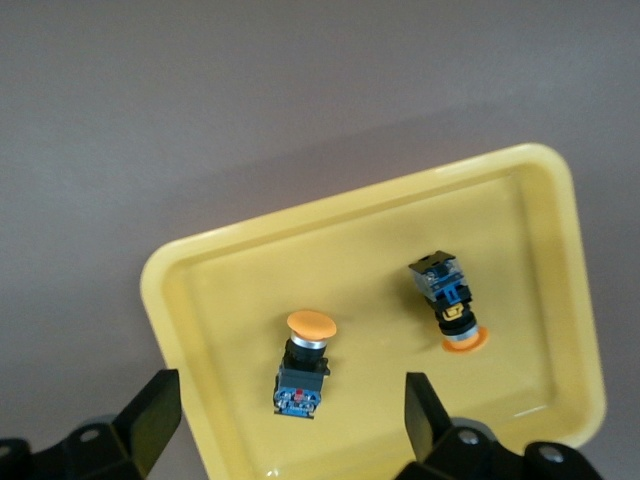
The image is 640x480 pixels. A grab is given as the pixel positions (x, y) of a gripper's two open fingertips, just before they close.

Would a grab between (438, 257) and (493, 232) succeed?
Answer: No

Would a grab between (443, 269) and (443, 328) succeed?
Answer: No

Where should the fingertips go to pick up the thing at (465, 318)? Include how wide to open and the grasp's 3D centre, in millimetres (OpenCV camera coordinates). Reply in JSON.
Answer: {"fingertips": [[415, 312], [472, 286]], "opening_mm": 51, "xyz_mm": [99, 47, 316]}

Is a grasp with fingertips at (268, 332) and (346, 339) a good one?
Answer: Yes

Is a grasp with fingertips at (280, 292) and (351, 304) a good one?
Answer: No

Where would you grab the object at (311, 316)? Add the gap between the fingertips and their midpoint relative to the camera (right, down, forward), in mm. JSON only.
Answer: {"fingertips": [[268, 353], [338, 363]], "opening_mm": 59, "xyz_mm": [-15, 96, 317]}

